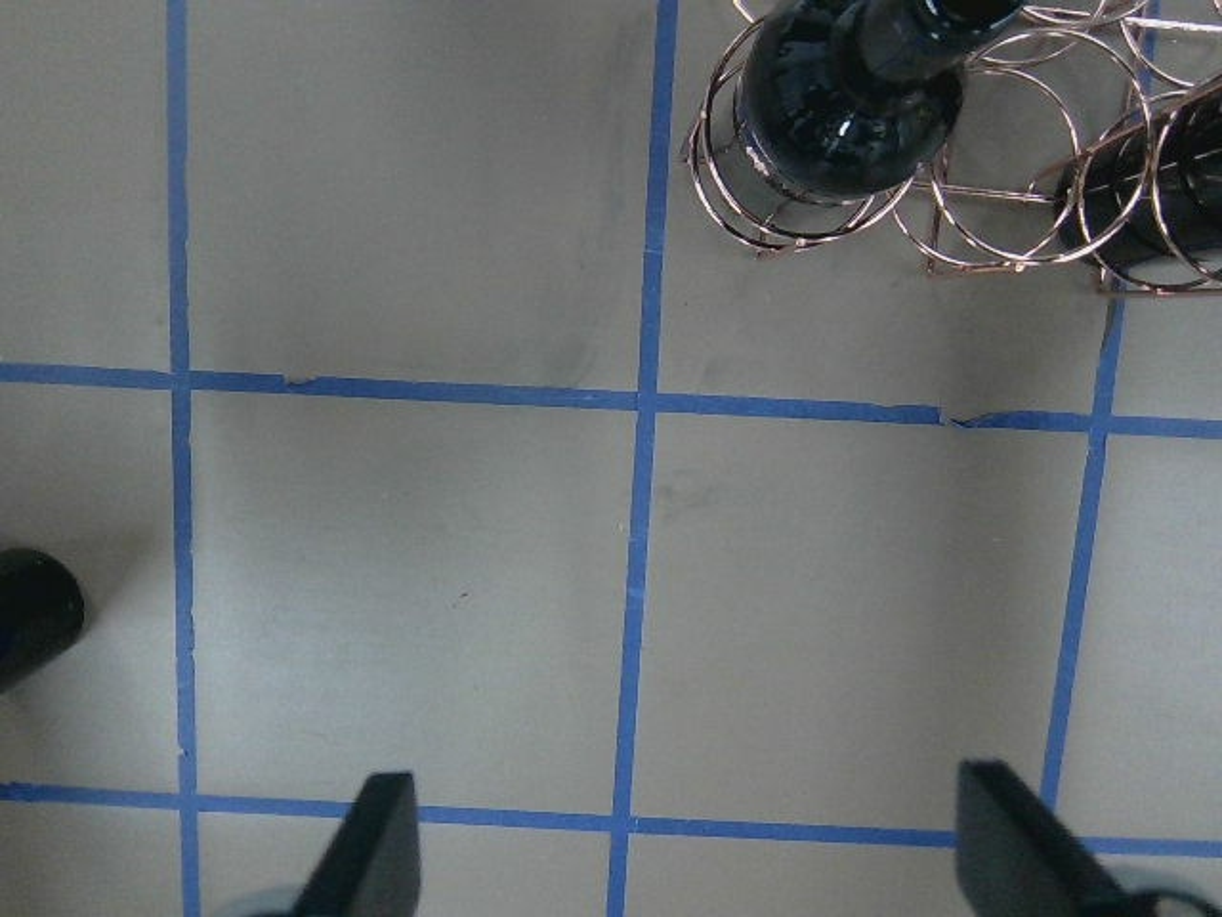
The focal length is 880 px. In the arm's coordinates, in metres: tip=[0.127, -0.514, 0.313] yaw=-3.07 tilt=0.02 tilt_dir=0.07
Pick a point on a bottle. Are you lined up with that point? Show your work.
Bottle: at (850, 90)
Where the gripper would land: (649, 513)
Gap right in the image ≈ 0.059 m
Gap up in the image ≈ 0.157 m
Image right, in the arm's axes = (cos(yaw), sin(yaw)) = (cos(-3.07), sin(-3.07)) = (-0.997, -0.072)
Image up, in the arm's axes = (-sin(yaw), cos(yaw)) = (0.072, -0.997)
Move = gap right * image right + gap up * image up = 0.059 * (-0.997, -0.072) + 0.157 * (0.072, -0.997) = (-0.048, -0.161) m
New position = tip + move = (0.127, -0.514) + (-0.048, -0.161) = (0.079, -0.675) m
Length of the move = sqrt((-0.048)^2 + (-0.161)^2) = 0.168 m
Lined up (within 0.02 m)? 0.168 >= 0.02, so no
